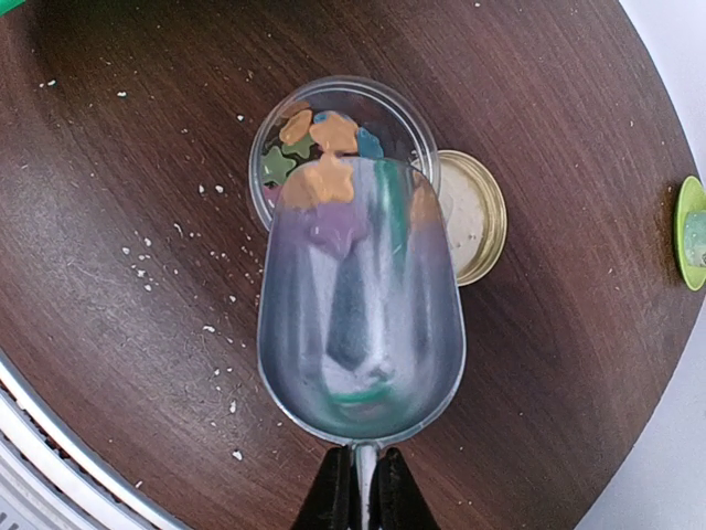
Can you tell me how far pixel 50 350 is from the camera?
0.157m

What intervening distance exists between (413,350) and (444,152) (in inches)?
6.25

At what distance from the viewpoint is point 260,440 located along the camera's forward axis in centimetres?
20.0

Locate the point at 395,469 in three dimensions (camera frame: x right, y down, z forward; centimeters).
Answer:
(0.8, 4.7, 7.7)

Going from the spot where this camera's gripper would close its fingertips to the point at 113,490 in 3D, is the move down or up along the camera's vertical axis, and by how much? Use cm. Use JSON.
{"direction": "down", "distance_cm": 8.7}

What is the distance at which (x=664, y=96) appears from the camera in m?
0.358

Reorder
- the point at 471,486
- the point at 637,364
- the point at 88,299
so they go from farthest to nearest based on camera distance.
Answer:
the point at 637,364 → the point at 471,486 → the point at 88,299

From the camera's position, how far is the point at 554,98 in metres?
0.272

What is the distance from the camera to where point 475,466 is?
254 mm

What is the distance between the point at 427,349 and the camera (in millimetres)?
102

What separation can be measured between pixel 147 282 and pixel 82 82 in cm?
12.5

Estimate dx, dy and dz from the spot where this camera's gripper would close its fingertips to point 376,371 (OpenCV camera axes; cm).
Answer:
(0.3, -2.6, 0.4)

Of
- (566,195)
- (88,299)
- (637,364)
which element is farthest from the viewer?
(637,364)

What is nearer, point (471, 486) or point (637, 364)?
point (471, 486)

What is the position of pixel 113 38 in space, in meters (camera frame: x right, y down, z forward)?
(-0.146, -0.133, 0.160)

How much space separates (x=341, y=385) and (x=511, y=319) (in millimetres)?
201

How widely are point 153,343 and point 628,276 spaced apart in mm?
411

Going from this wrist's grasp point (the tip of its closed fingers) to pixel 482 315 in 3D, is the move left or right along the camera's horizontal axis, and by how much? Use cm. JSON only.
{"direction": "right", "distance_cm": 8.4}

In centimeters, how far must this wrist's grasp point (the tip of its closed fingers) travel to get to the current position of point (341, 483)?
2.0

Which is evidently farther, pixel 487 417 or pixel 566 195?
pixel 566 195

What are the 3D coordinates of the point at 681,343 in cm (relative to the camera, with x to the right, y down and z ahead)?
(45.2, 11.4, 38.0)

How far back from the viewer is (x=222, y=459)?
0.629ft

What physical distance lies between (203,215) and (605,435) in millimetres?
433

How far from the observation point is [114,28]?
160mm

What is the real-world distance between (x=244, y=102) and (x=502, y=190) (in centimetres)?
18.2

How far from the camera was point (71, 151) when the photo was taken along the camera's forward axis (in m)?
0.158

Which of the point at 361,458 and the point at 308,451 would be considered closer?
the point at 361,458
